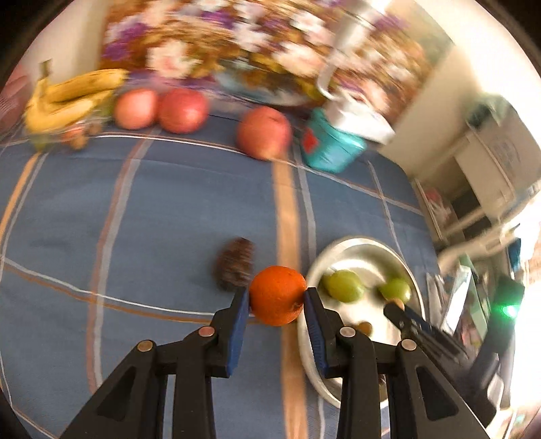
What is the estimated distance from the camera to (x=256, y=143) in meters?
0.257

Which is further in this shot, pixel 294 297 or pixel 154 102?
pixel 154 102

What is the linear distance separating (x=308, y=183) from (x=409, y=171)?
45.5 cm

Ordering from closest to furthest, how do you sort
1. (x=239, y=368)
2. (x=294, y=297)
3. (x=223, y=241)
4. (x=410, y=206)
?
(x=294, y=297) < (x=239, y=368) < (x=223, y=241) < (x=410, y=206)

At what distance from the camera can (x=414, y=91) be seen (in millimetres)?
263

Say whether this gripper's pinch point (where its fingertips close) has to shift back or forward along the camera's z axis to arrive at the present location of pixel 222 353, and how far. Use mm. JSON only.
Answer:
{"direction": "back", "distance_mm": 62}

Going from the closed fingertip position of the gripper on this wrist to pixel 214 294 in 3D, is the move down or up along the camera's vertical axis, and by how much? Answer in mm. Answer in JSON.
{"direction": "down", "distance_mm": 20}

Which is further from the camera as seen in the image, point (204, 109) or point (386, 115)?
point (386, 115)

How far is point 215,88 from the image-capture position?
262mm

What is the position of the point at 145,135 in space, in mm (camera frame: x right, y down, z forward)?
(-184, -147, 232)

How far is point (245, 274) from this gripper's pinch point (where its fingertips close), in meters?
0.060

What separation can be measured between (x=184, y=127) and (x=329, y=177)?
24.5 centimetres

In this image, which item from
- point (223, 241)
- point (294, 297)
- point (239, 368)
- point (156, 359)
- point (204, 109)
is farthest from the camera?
point (204, 109)

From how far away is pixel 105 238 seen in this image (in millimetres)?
165

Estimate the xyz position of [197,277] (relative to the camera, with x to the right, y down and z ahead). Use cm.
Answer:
(-7.4, 3.9, 19.0)

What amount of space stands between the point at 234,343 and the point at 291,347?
0.141 metres

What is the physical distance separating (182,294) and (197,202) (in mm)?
104

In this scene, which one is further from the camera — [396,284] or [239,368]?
[396,284]

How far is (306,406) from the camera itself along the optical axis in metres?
0.167

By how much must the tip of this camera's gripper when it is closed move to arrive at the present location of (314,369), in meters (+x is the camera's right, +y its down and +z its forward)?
(0.038, 0.087, 0.030)

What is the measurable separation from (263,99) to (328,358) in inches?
14.05

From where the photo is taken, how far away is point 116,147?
0.207 m

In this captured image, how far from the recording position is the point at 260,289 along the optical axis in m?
0.114

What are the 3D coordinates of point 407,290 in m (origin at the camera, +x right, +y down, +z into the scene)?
(0.195, 0.078, 0.250)

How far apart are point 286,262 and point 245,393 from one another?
149 millimetres

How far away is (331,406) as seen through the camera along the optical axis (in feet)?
0.570

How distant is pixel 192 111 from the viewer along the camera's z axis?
0.230 metres
